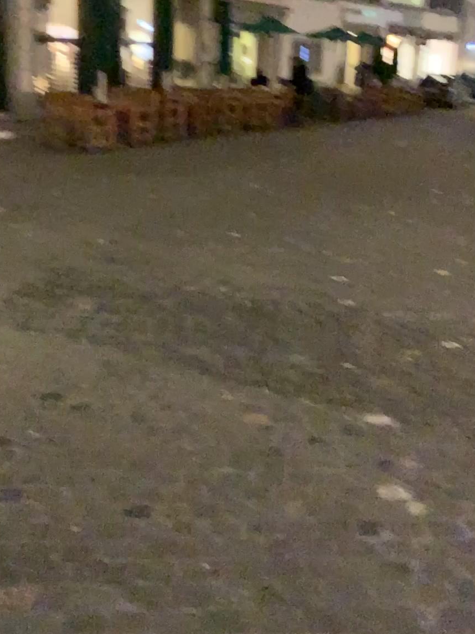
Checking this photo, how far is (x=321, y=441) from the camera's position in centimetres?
307

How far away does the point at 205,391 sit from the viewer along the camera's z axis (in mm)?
3492

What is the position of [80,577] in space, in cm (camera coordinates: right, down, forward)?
(-40, 66, 227)

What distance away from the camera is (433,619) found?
7.00 ft

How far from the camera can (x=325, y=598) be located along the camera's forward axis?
2200mm

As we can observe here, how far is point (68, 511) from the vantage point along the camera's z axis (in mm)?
2587

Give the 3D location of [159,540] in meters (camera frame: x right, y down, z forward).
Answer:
(-0.21, 0.61, 2.44)

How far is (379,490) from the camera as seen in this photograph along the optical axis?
273 centimetres

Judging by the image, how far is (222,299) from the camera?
469 centimetres

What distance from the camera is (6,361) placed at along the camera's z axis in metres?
3.79

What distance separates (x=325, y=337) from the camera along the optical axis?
13.6 ft

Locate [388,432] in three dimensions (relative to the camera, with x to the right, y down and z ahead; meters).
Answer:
(0.53, 0.41, 3.15)
